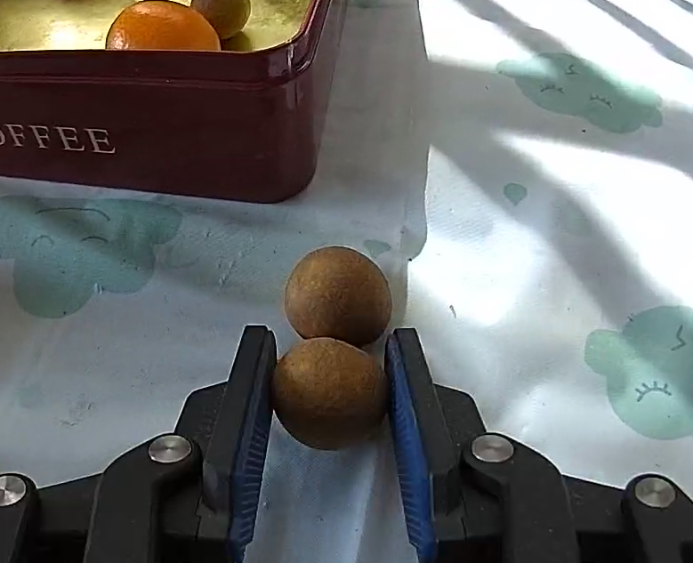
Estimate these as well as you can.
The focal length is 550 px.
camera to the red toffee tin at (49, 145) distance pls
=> 144 mm
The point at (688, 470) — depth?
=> 117 mm
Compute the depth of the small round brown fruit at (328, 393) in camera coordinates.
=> 106 mm
